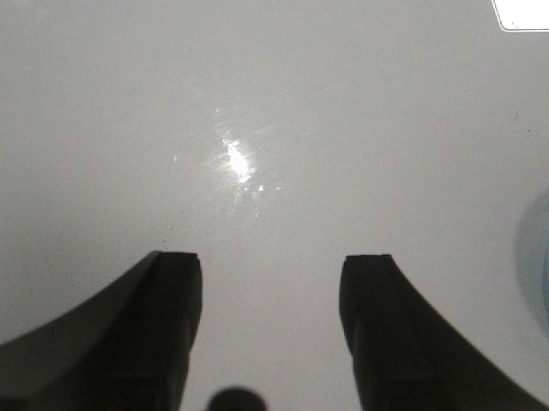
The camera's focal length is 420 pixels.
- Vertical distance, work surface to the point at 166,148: 0 in
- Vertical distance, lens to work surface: 13 in
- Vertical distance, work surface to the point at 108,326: 10 in
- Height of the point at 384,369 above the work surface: 10 in
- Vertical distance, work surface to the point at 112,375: 10 in
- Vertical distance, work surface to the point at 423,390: 10 in
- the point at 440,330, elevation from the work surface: 10 in
